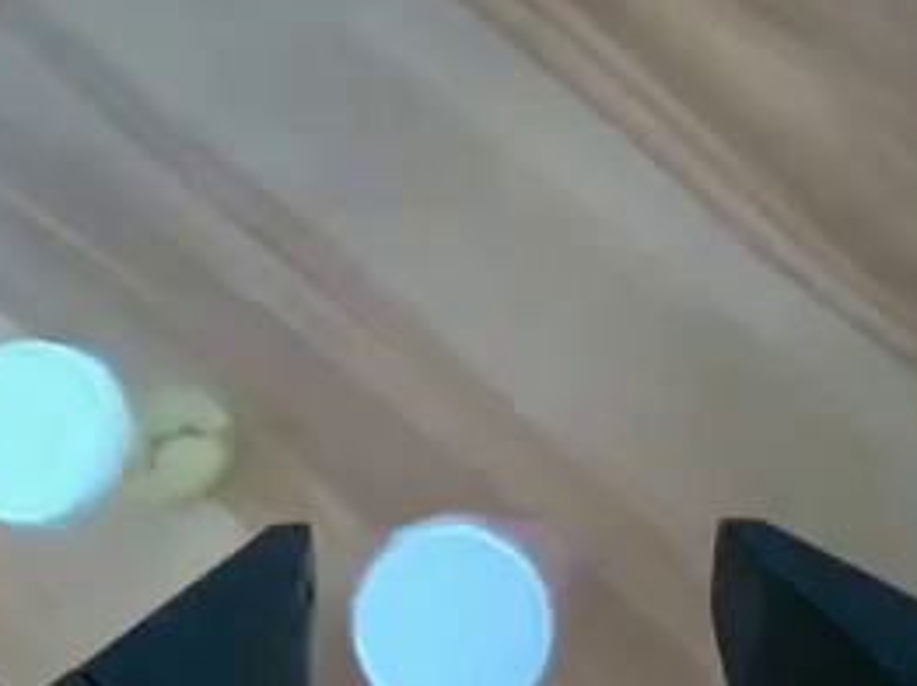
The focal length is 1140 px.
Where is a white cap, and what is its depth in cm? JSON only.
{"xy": [33, 435], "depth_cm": 16.2}
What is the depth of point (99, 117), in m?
0.230
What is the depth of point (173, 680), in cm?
7.3
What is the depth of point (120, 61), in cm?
23.0
